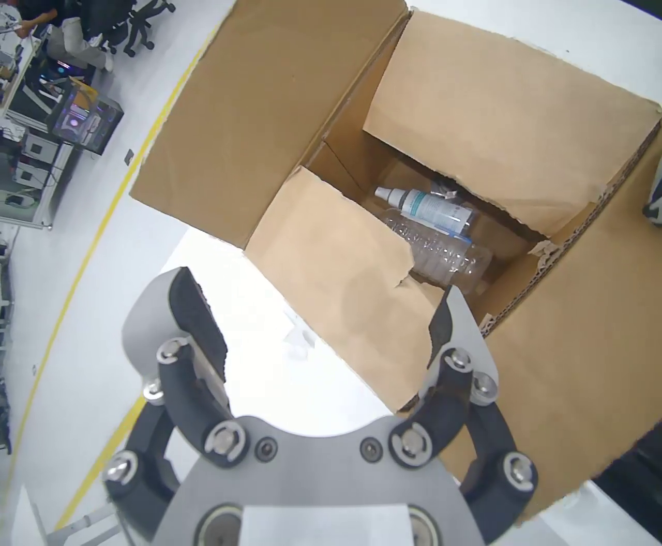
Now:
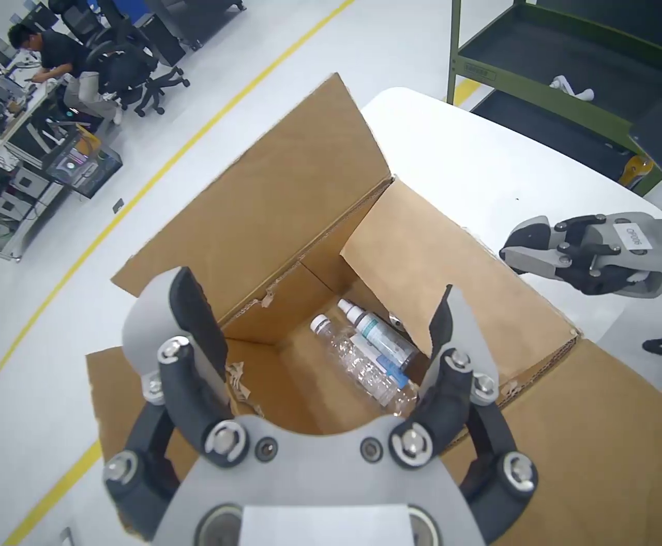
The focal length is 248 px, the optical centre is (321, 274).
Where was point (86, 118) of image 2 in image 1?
[77, 71]
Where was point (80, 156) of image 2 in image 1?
[82, 111]
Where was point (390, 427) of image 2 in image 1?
on the gripper
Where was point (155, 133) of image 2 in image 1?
[149, 70]
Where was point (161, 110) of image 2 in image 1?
[151, 45]
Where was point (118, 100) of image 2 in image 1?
[105, 44]
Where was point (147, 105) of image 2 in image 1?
[135, 42]
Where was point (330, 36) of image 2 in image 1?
out of view
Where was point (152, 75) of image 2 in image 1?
[134, 7]
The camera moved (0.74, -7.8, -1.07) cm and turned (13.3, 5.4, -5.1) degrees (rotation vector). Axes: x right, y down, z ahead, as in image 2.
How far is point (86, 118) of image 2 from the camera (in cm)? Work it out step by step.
Same point in image 1: (77, 71)
Lens distortion: too large to triangulate
Depth by eye ≈ 244.7 cm
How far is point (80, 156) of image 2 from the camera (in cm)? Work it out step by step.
Same point in image 1: (82, 111)
Lens distortion: too large to triangulate
Depth by eye ≈ 192.3 cm
